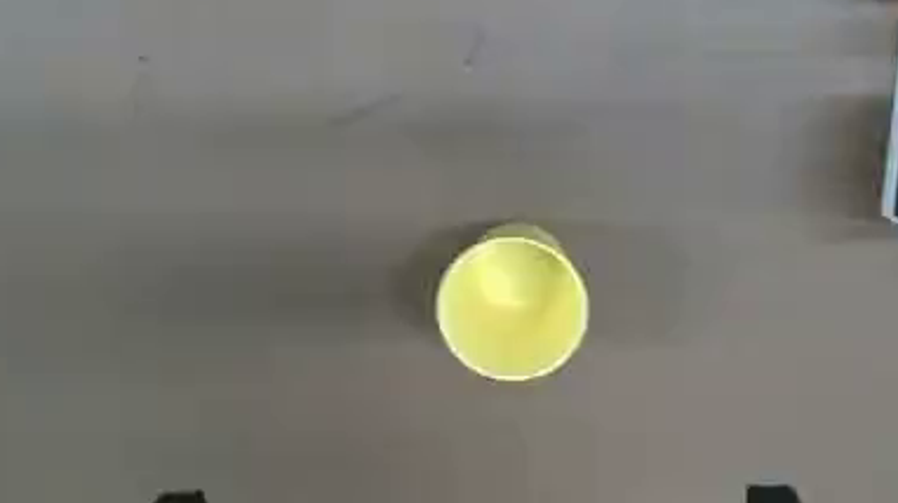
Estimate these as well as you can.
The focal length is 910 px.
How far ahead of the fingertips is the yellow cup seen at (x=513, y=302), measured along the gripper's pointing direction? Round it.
0.32 meters
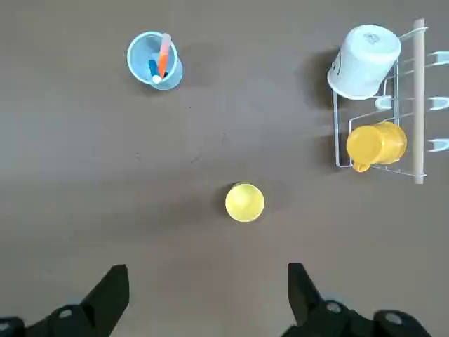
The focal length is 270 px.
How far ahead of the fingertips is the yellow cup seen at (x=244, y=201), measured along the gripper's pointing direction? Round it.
0.38 meters
